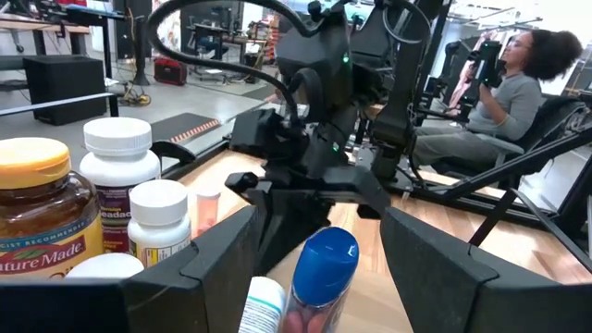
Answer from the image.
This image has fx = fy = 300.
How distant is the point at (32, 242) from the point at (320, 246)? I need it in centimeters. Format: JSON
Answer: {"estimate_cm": 17.8}
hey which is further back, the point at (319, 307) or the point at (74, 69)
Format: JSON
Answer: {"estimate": "point at (74, 69)"}
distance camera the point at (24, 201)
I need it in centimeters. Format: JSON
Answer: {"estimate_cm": 17.5}
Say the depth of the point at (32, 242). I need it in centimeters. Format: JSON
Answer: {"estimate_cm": 17.6}
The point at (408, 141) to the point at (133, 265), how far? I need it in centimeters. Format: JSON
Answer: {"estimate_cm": 51.4}
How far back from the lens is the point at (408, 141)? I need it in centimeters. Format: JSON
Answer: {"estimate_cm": 58.1}
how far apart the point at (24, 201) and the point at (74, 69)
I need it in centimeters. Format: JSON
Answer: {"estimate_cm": 311.5}
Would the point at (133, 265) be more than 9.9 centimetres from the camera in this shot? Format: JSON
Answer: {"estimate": true}
